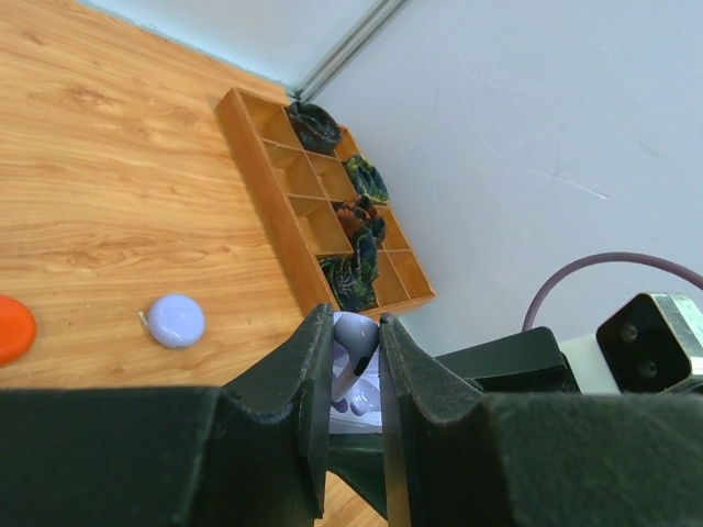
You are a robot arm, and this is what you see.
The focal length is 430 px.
Comparing how far the spot at (337, 347) and the spot at (93, 350) are from the camera, the nearer is the spot at (337, 347).
From where the picture was taken, the spot at (154, 361) is about 356 millimeters away.
The distance of the spot at (154, 361) from the spot at (307, 152) is about 376 millimeters.
The camera depth at the spot at (438, 293) is 725 millimeters.
